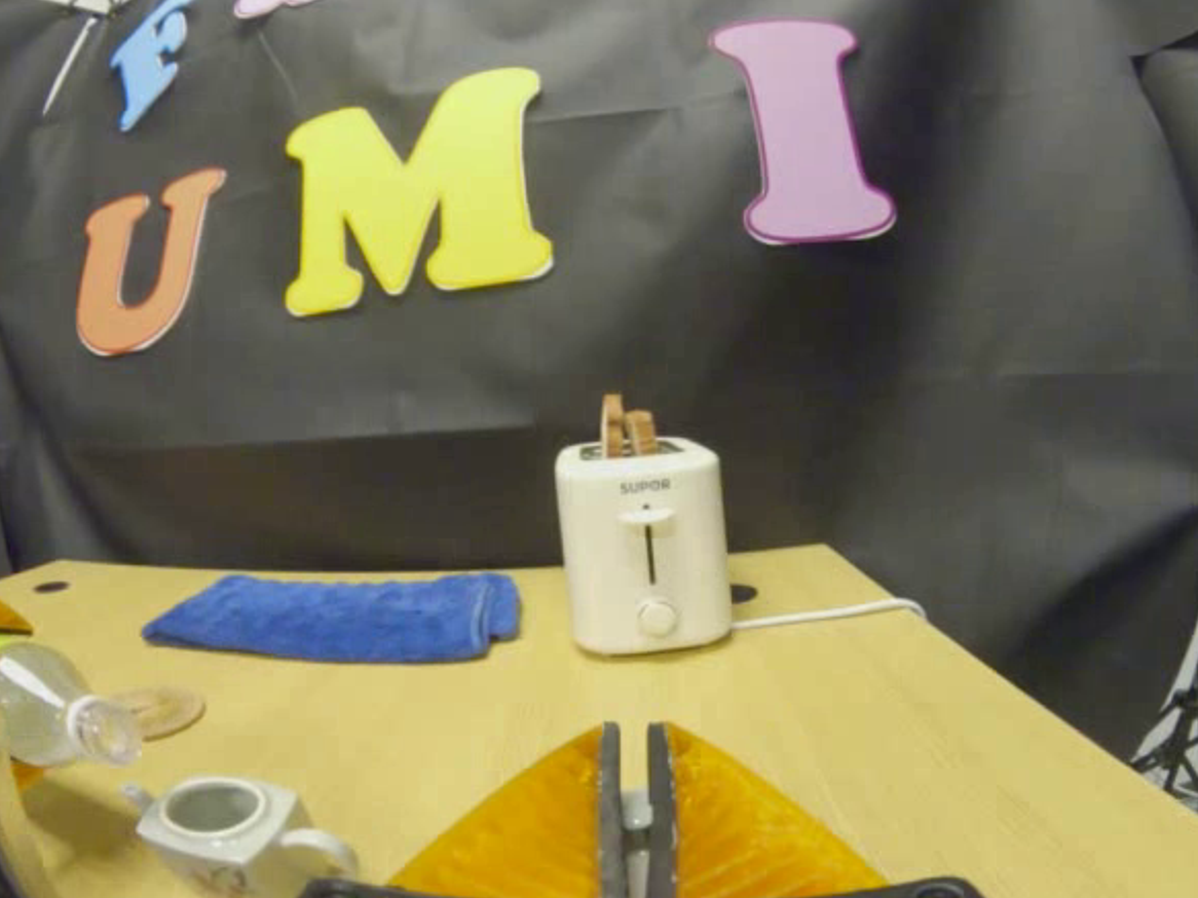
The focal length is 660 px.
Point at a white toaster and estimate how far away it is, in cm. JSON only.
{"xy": [640, 498], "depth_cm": 46.5}
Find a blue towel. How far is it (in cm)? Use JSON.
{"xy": [301, 621], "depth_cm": 51.5}
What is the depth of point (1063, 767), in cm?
24.0
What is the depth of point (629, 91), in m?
0.67
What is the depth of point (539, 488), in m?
0.70
